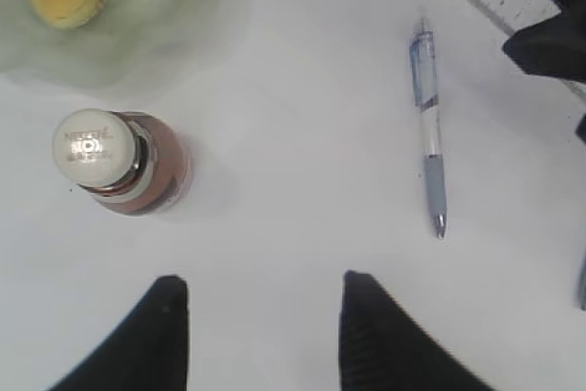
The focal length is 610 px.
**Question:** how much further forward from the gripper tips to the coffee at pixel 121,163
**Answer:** 13.5 cm.

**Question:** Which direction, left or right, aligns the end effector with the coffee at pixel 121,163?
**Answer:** Left.

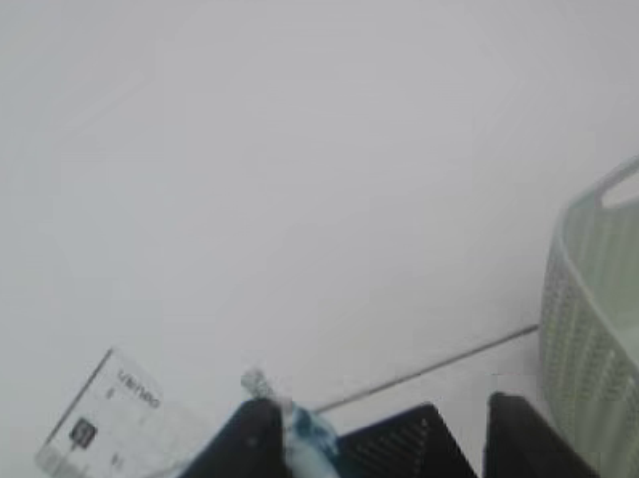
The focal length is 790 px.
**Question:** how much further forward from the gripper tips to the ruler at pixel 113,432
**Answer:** 4.4 cm.

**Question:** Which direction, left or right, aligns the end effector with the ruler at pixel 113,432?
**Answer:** Left.

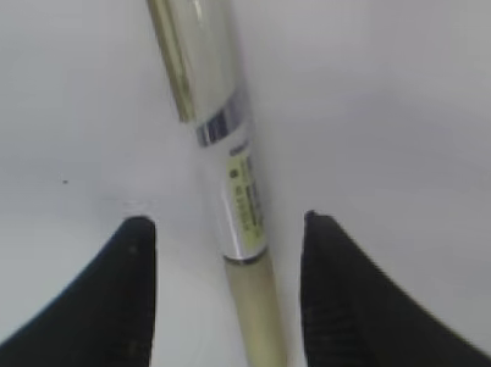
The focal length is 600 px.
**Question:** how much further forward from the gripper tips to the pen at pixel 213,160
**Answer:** 2.0 cm.

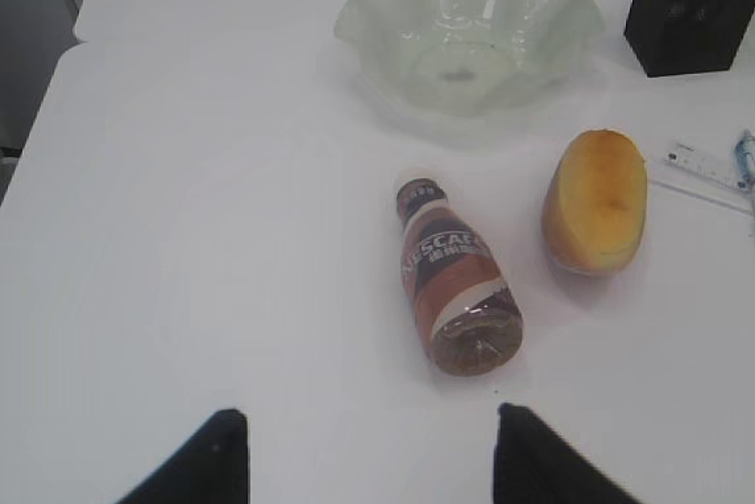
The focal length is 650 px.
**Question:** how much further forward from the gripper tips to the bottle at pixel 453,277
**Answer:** 24.2 cm.

